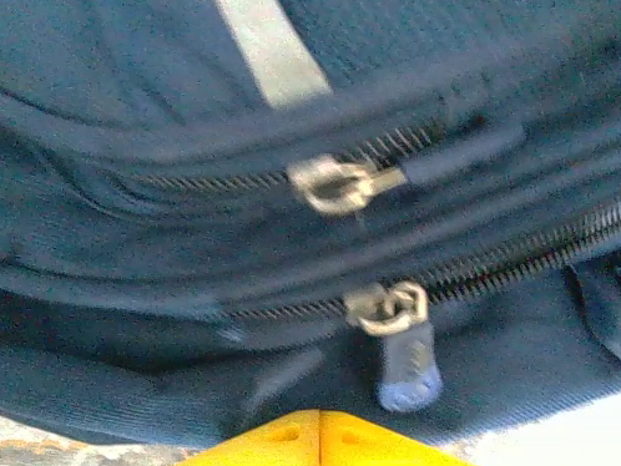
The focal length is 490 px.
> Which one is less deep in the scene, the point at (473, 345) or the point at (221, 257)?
The point at (221, 257).
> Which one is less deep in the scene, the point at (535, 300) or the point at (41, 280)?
The point at (41, 280).
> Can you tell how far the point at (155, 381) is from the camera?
~10.4cm.
